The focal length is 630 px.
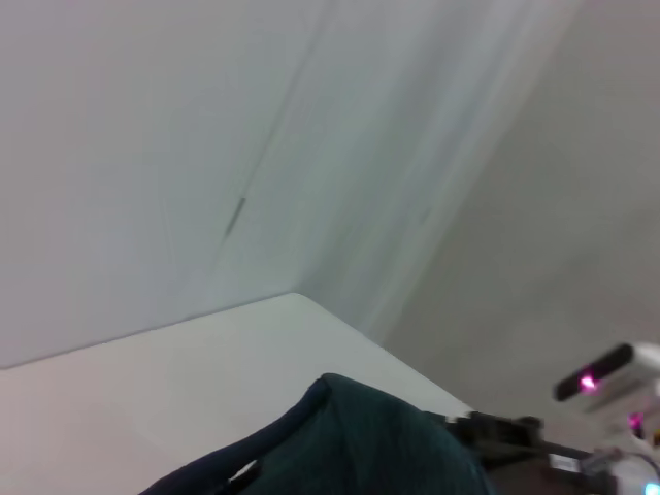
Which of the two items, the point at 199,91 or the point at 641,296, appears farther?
the point at 641,296

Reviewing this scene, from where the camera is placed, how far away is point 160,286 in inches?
22.43

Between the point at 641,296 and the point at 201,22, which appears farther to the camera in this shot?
the point at 641,296

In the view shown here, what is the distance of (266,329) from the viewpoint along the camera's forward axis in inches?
28.64

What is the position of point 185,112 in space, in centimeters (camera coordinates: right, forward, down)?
(-10.1, 46.2, -10.1)

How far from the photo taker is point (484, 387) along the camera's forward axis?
1.652 meters

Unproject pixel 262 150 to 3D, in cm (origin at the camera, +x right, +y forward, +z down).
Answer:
(-5.7, 58.7, -9.4)

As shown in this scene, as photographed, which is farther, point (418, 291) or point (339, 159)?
point (418, 291)

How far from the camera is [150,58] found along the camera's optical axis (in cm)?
40.4

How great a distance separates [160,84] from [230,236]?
0.228 m

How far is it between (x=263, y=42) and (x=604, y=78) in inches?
49.55

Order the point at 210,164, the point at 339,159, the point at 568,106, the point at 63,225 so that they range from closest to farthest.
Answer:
the point at 63,225 < the point at 210,164 < the point at 339,159 < the point at 568,106

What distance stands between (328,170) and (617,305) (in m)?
1.100

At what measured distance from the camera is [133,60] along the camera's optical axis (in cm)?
39.3

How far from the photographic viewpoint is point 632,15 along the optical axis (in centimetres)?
147.4

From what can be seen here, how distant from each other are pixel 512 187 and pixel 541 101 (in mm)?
216

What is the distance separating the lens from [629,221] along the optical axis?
5.001ft

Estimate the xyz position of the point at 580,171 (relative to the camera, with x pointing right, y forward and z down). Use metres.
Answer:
(0.622, 1.537, -0.191)

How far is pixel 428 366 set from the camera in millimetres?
1683

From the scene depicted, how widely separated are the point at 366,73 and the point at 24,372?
445mm

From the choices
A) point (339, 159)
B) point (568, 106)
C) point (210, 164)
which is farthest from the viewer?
point (568, 106)

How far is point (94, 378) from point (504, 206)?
4.182 ft

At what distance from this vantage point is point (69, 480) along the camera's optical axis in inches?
15.72
